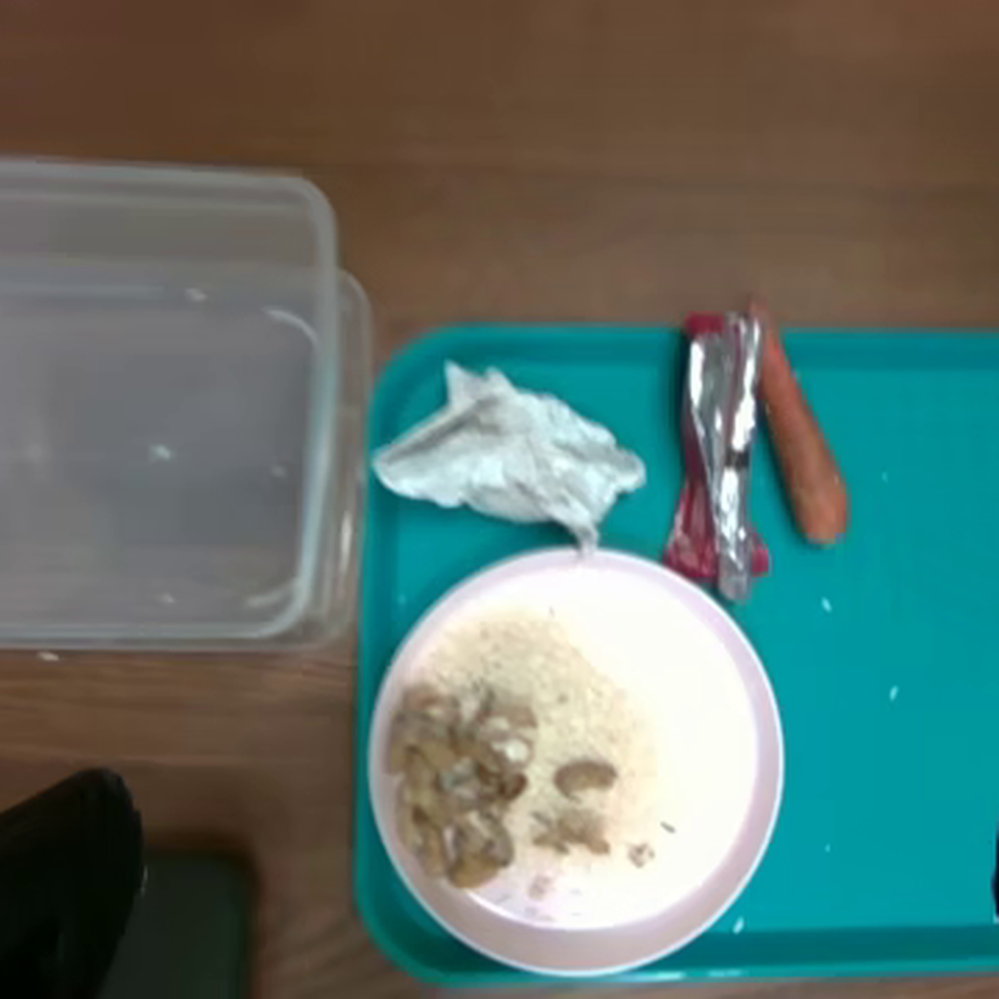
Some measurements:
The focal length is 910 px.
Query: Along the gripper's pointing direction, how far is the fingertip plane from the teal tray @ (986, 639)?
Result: 30.2 cm
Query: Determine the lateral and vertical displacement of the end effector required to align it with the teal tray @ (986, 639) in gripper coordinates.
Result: right by 20.7 cm and down by 18.6 cm
